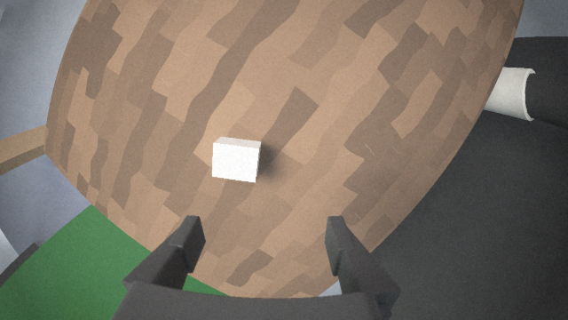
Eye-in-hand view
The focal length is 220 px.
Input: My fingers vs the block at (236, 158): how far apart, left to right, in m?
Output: 0.031 m to the left.
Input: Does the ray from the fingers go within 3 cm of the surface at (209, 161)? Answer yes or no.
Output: no
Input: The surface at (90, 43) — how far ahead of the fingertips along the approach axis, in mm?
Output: Roughly 121 mm ahead of the tips.
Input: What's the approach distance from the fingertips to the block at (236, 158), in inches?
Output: I'd say 3.7 in.
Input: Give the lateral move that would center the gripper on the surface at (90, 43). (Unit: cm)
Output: Probably 23.0 cm to the left.
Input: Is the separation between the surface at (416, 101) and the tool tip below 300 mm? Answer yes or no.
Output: yes
